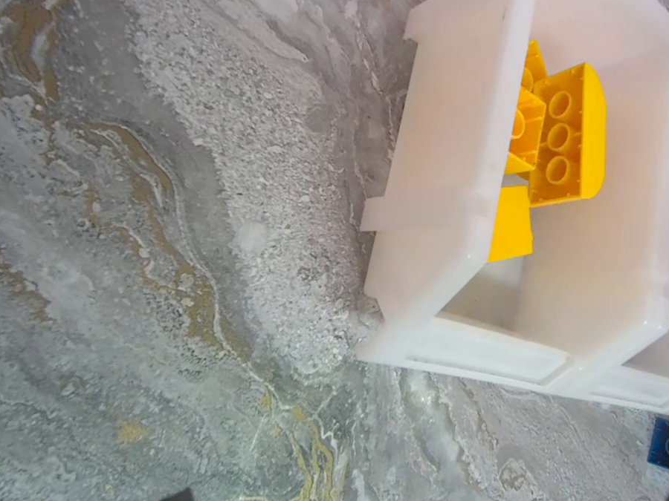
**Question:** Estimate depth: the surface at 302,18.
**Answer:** Somewhere near 21.7 centimetres.

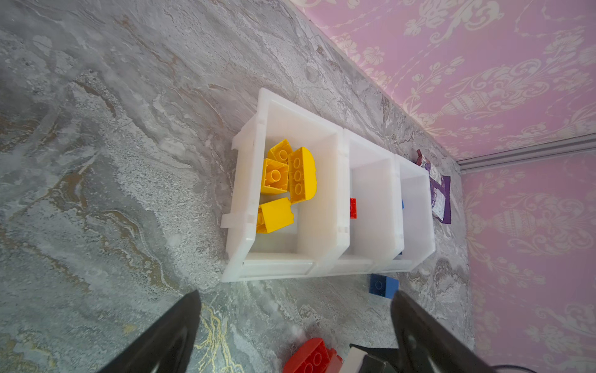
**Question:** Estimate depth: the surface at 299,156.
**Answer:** Somewhere near 26.9 centimetres.

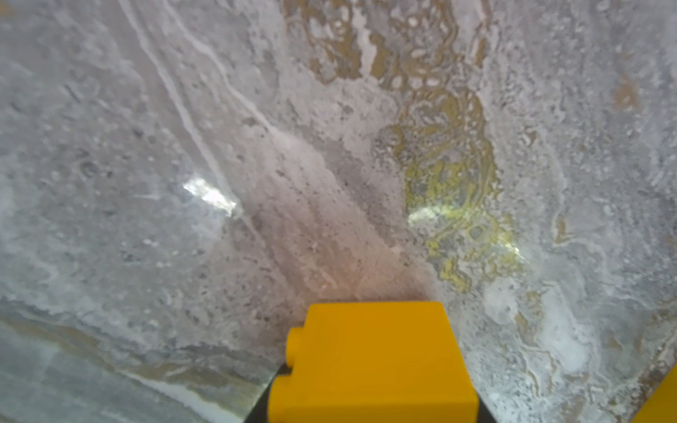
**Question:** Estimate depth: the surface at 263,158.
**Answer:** Somewhere near 8.0 centimetres.

